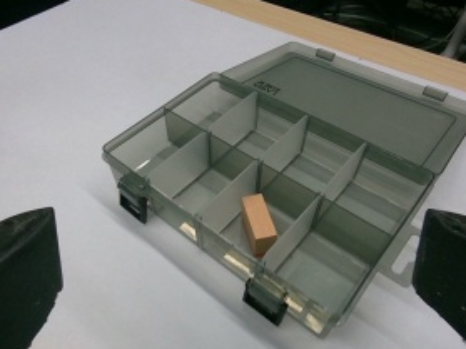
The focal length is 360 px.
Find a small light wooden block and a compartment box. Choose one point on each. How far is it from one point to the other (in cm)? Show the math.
Small light wooden block: pixel (259, 224), depth ~ 23.7 cm
Compartment box: pixel (303, 129), depth ~ 28.5 cm
Offset across the image ~ 8.2 cm
Depth offset = 28.5 - 23.7 = 4.8 cm
Total distance = sqrt(offset across the image**2 + depth offset**2) = sqrt(8.2**2 + 4.8**2) = 9.5 cm
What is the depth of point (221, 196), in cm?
23.5
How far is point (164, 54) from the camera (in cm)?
42.6
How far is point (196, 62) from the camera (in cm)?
41.1
